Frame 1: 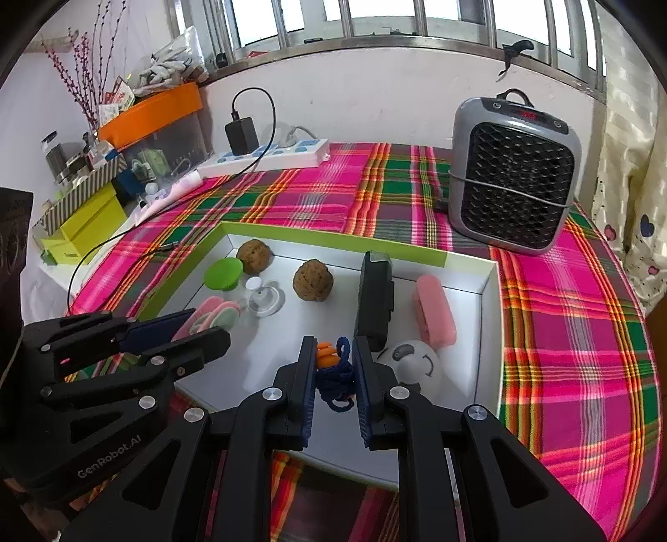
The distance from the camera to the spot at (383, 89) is 0.385 m.
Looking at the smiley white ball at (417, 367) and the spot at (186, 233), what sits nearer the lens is the smiley white ball at (417, 367).
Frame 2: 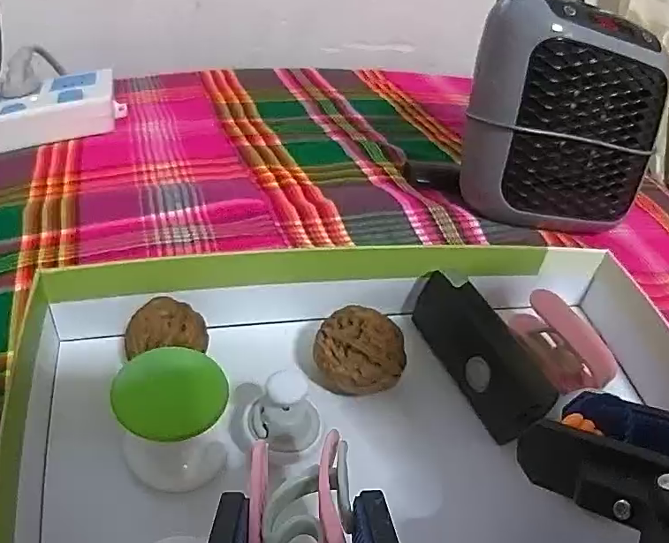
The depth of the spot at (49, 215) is 0.251 m.
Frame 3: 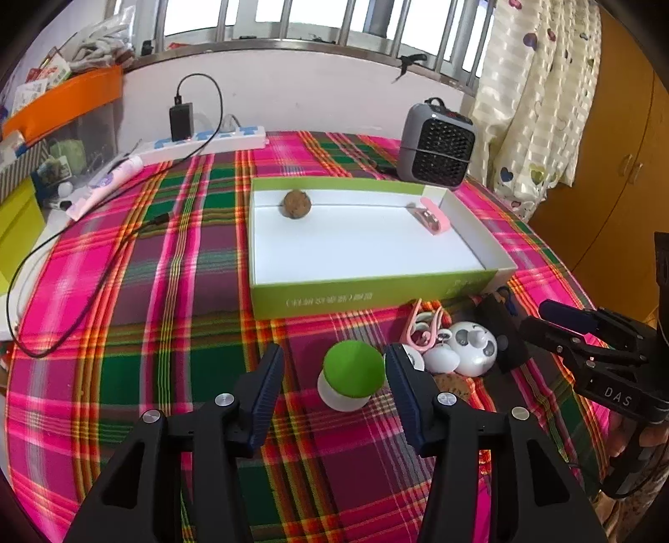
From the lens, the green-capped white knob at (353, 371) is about 0.125 m away.
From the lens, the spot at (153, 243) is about 0.202 m away.
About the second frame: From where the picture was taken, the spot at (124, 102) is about 0.388 m away.
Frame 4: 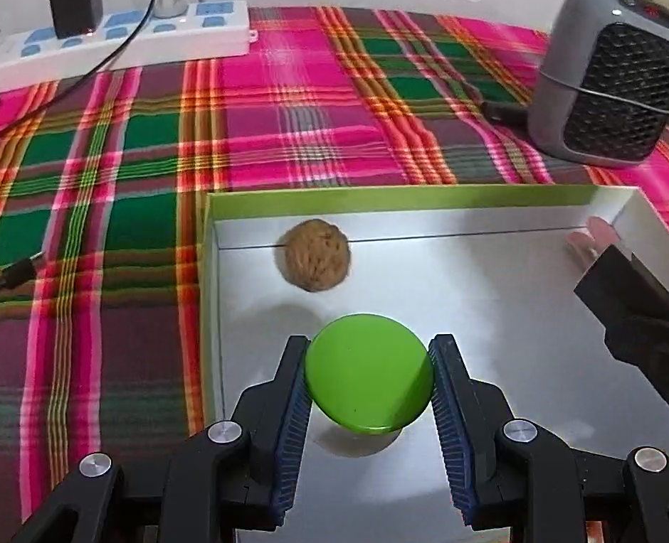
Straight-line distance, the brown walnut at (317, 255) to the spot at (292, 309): 0.026 m.
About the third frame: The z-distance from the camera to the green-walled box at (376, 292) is 0.173 m.
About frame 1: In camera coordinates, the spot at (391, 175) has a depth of 0.325 m.
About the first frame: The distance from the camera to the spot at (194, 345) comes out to 0.114 m.
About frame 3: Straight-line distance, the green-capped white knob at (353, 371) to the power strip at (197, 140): 0.423 m.
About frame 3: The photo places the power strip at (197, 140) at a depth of 0.335 m.
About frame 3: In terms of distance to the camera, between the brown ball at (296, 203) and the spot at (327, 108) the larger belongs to the spot at (327, 108).
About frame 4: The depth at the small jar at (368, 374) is 0.105 m.
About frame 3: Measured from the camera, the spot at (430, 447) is 0.063 m away.
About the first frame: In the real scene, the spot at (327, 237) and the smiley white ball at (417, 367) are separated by 0.114 m, point to point.
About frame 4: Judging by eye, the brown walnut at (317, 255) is 0.175 m from the camera.
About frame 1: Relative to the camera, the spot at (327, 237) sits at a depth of 0.192 m.
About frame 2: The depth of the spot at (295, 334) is 0.206 m.
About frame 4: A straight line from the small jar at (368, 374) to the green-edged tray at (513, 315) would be 0.116 m long.
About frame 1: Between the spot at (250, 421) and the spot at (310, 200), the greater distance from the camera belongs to the spot at (310, 200).
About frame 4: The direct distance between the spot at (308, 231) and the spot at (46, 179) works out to 0.170 m.
